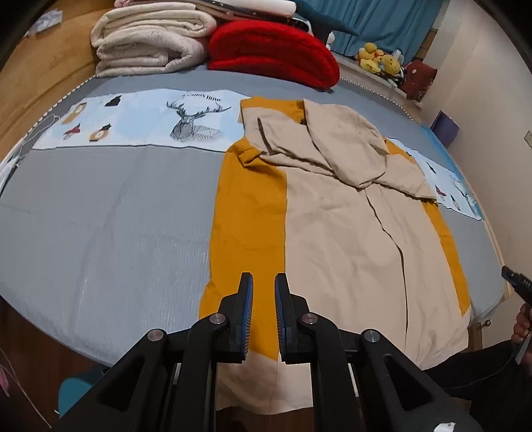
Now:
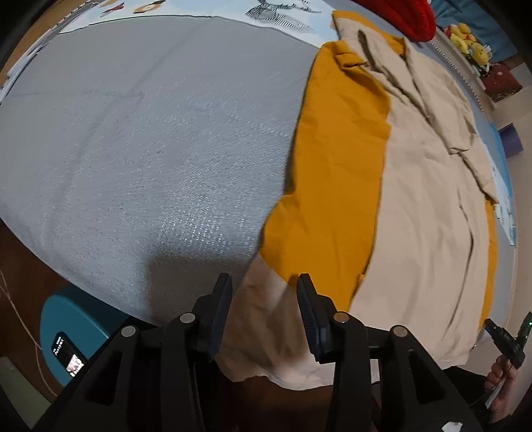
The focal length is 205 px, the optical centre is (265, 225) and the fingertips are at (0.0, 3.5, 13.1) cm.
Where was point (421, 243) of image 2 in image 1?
[332, 280]
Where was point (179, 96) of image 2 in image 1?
[136, 227]
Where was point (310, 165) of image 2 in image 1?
[221, 259]
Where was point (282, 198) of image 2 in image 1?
[207, 284]
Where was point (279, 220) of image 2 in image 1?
[207, 298]
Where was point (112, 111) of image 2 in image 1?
[96, 240]
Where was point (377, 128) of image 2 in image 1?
[275, 209]
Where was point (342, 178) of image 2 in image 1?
[247, 260]
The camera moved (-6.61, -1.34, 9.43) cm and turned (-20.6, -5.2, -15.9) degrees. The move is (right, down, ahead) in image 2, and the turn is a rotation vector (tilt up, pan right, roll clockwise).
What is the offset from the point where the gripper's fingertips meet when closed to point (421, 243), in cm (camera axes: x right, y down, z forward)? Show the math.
In image 1: (332, 280)
Lens distortion: too large to triangulate
Depth: about 18.1 cm
Right of the camera: about 17.5 cm
Down from the camera: about 2.0 cm
Offset = (right, down, depth) - fingertips = (17.5, 2.0, 18.1) - (0.0, 3.5, 13.1) = (17.5, -1.5, 5.0) cm
Between the fingers? no
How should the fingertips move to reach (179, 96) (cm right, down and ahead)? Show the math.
In image 1: (136, 227)
Lens distortion: too large to triangulate
Depth: about 15.9 cm
Right of the camera: about -8.5 cm
Down from the camera: about -12.7 cm
Offset = (right, down, depth) - fingertips = (-8.5, -12.7, 15.9) - (0.0, 3.5, 13.1) = (-8.5, -16.2, 2.8) cm
Between the fingers? no
